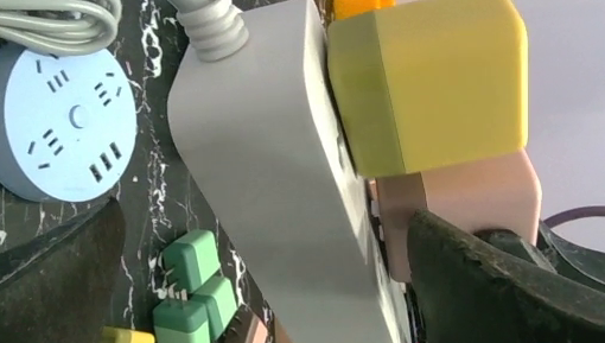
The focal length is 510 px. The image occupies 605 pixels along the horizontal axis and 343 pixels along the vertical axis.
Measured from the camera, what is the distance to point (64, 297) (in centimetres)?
10.2

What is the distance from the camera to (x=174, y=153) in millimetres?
455

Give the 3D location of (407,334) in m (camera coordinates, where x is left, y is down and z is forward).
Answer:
(-0.037, 0.057, 0.186)

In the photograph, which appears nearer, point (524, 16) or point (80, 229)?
point (80, 229)

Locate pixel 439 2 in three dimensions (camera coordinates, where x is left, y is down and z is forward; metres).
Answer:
(-0.033, -0.041, 0.125)

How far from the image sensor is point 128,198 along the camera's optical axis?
40.0 cm

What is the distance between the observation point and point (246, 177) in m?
0.113

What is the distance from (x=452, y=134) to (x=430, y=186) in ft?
0.092

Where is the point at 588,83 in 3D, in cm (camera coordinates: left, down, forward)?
(-45.0, -13.9, 82.8)

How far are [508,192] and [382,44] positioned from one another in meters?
0.061

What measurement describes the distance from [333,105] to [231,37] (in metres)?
0.031

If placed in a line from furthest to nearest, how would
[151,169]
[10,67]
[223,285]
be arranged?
[223,285] → [151,169] → [10,67]

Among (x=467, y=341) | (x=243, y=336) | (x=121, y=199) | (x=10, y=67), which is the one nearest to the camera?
(x=467, y=341)

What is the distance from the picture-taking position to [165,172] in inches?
17.45

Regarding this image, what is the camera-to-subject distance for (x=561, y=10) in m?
0.837

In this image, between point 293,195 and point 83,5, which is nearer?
point 293,195

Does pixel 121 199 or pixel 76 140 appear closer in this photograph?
pixel 76 140

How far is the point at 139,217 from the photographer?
1.354 feet

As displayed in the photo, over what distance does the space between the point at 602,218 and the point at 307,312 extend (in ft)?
2.719

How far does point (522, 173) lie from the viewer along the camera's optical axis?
150mm

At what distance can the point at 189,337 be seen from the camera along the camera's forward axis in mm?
412

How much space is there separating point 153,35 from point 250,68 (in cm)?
35.6
